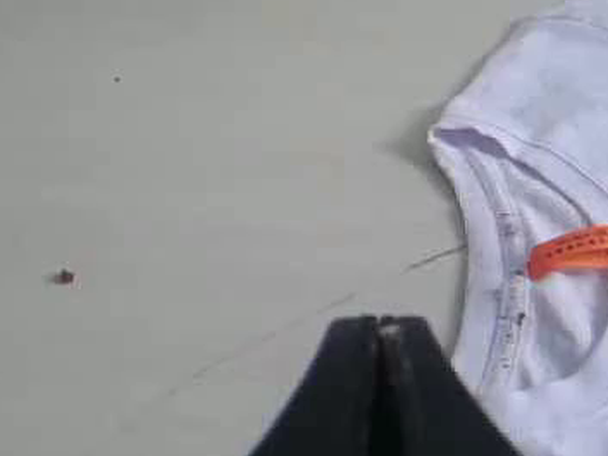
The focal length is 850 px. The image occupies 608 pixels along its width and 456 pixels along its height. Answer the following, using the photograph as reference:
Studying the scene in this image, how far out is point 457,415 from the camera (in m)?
0.089

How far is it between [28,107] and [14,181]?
7.4 cm

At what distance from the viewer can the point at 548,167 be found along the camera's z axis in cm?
43.0

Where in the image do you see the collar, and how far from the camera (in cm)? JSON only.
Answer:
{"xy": [510, 279], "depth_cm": 37.0}

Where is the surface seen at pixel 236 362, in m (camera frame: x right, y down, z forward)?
(-0.026, 0.053, 0.348)

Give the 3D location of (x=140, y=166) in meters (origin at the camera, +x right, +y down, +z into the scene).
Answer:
(-0.086, -0.033, 0.455)

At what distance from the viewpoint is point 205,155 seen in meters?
0.458

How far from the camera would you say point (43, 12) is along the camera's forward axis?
0.603 meters

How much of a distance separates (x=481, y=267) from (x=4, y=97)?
0.308 metres

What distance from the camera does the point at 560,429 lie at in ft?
1.018

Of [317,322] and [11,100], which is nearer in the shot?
[317,322]

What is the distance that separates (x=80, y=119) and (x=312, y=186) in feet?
0.494

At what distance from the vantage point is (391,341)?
107 millimetres

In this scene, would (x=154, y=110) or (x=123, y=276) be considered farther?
(x=154, y=110)

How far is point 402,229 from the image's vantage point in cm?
40.2

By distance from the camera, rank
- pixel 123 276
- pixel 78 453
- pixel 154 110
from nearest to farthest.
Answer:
1. pixel 78 453
2. pixel 123 276
3. pixel 154 110

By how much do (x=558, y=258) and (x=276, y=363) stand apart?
0.129 metres

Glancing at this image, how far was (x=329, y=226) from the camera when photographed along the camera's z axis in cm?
40.7
